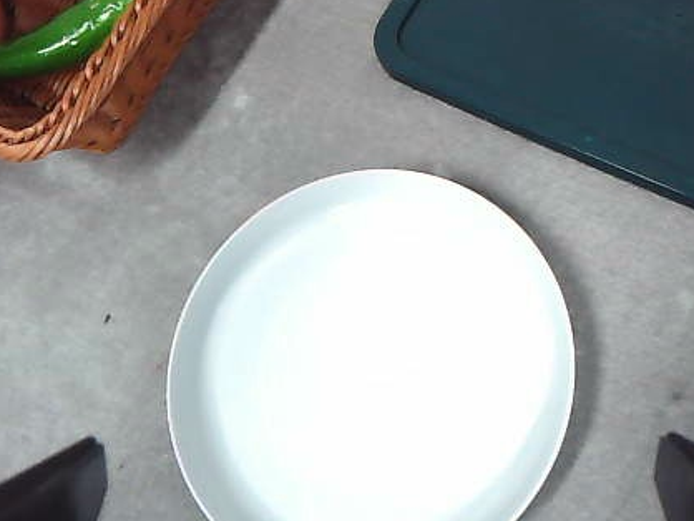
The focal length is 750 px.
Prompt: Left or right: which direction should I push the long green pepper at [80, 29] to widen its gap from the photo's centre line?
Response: left

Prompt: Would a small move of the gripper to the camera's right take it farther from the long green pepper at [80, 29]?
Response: yes

